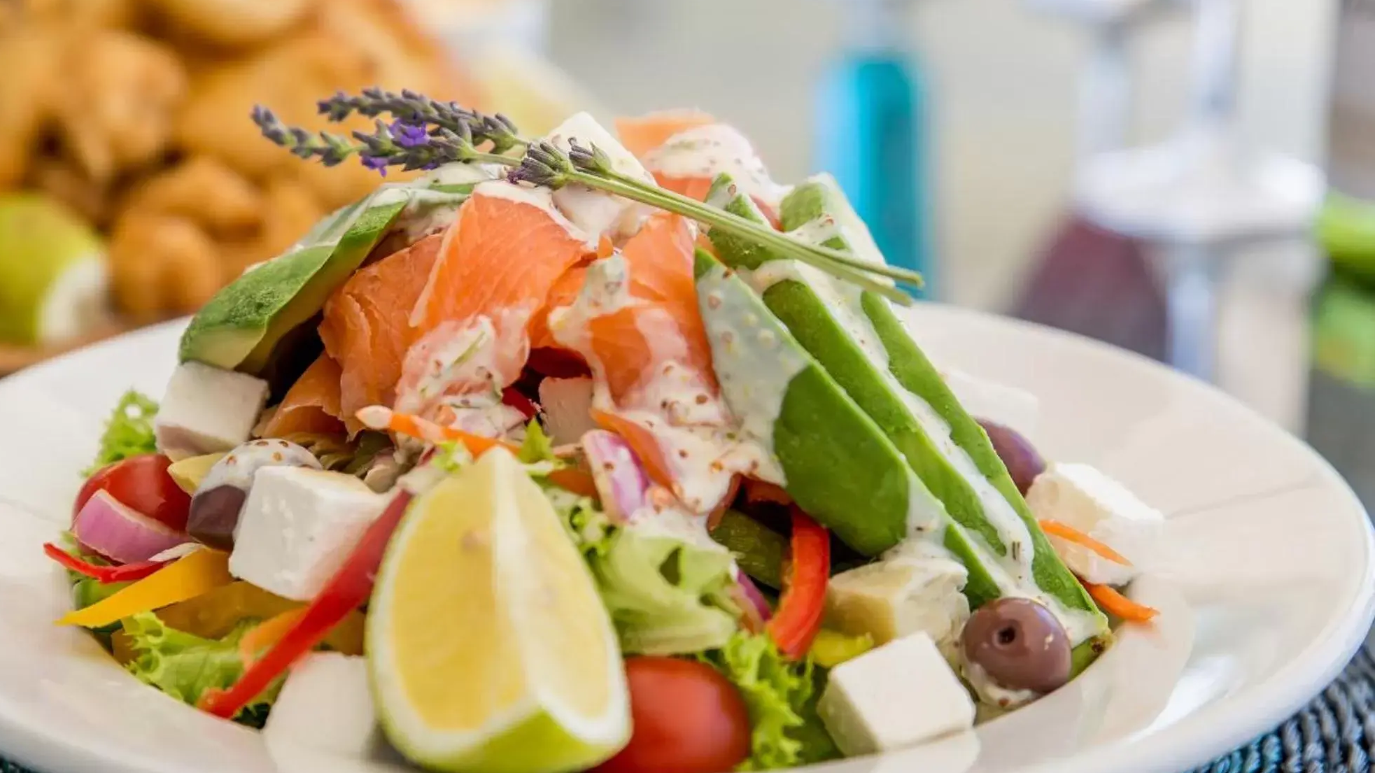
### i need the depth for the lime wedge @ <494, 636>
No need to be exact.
21 inches.

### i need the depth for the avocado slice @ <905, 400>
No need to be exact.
23 inches.

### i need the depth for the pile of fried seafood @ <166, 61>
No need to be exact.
36 inches.

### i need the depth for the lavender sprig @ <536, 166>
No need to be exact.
23 inches.

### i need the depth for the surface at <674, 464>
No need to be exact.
23 inches.

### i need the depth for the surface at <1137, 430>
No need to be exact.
26 inches.

